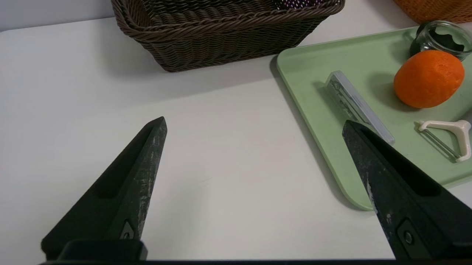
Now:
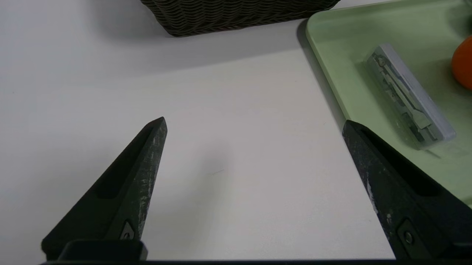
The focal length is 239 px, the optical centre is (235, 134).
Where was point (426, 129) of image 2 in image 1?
hidden
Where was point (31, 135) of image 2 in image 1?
[49, 156]
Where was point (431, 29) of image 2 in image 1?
[377, 60]
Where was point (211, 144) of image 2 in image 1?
[200, 157]
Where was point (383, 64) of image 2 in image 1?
[338, 88]
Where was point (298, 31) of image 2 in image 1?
[270, 65]
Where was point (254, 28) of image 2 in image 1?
[234, 63]
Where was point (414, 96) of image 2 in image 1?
[362, 112]
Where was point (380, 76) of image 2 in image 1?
[337, 97]
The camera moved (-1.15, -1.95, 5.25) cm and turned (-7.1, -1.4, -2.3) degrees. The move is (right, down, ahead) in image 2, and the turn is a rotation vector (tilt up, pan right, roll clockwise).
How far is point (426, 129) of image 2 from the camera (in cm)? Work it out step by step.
Match in image 1: hidden, so can't triangulate
Depth by eye ≈ 23.6 cm
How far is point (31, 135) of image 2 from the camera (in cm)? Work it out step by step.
Match in image 1: (49, 156)
Lens distortion: small
With the camera's turn undone = (49, 156) rotated by (7.1, 1.4, 2.3) degrees = (58, 119)
Parallax in x = 58 - 31 = 27 px
Pixels from centre = 58 - 235 = -177 px
Depth = (focal length × move right - pixels from centre × move ahead) / parallax = (239 × (-1.15) - (-177) × 5.25) / 27 = (-274.85 - (-929.25)) / 27 = 654.4 / 27 = 24.2 cm
